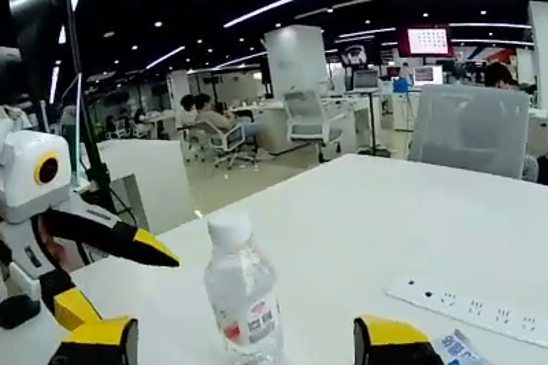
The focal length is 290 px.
The bottle at pixel (237, 279): how wide?
Answer: 2.3 inches
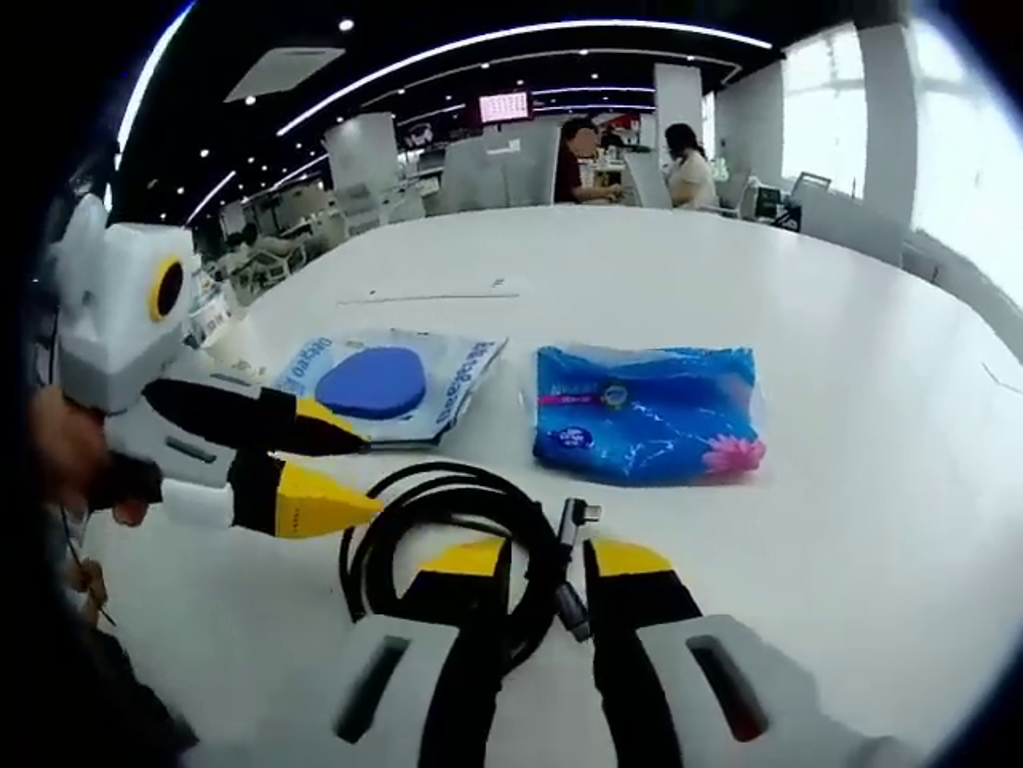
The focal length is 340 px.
The blue tissue pack at pixel (630, 416): how wide?
Answer: 3.1 inches
